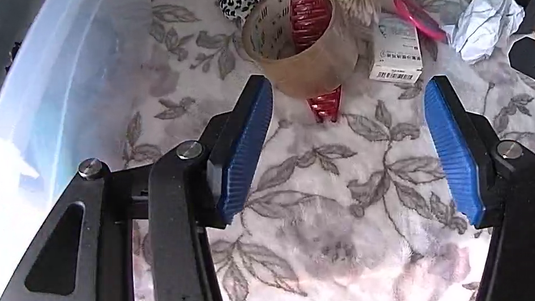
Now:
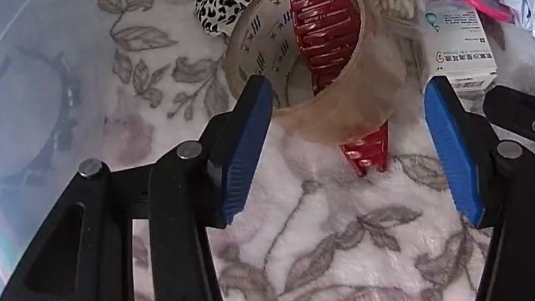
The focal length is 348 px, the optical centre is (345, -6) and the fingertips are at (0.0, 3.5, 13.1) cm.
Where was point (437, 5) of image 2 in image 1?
[389, 21]
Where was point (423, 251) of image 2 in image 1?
[354, 178]
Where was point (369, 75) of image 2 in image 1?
[332, 57]
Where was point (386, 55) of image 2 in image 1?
[347, 47]
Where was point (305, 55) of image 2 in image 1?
[294, 36]
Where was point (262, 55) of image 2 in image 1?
[264, 35]
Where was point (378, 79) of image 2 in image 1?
[338, 61]
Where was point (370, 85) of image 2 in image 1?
[332, 64]
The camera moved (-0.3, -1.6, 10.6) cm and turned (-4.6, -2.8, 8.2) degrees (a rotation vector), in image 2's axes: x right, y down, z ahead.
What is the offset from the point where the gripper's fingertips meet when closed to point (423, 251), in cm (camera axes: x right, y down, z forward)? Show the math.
Same point in image 1: (354, 178)
Lens distortion: too large to triangulate
Depth: about 14.1 cm
Right of the camera: about 4.0 cm
Down from the camera: about 13.3 cm
Offset = (right, down, depth) - fingertips = (4.0, 13.3, 14.1) - (0.0, 3.5, 13.1) = (4.0, 9.8, 1.0) cm
Between the fingers? no
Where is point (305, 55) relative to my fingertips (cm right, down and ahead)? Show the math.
Same point in image 1: (294, 36)
Lens distortion: small
Corrected for the turn = (294, 36) rotated by (4.6, 2.8, -8.2) degrees = (316, 13)
Parallax in y = 13 - 55 = -42 px
Pixels from centre = 13 - (-6) = 19 px
Depth = (focal length * move down - pixels from centre * move ahead) / parallax = (348 * (-1.6) - 19 * 10.6) / (-42) = (-556.8 - 201.4) / (-42) = -758.2 / (-42) = 18.1 cm
Right of the camera = (x - centre x) * depth / focal length = (305 - 345) * 18.1 / 348 = -2.1 cm
Down from the camera = (y - centre y) * depth / focal length = (55 - (-6)) * 18.1 / 348 = 3.2 cm
Offset = (right, down, depth) - fingertips = (-2.1, 3.2, 18.1) - (0.0, 3.5, 13.1) = (-2.1, -0.3, 5.0) cm
Between the fingers? no
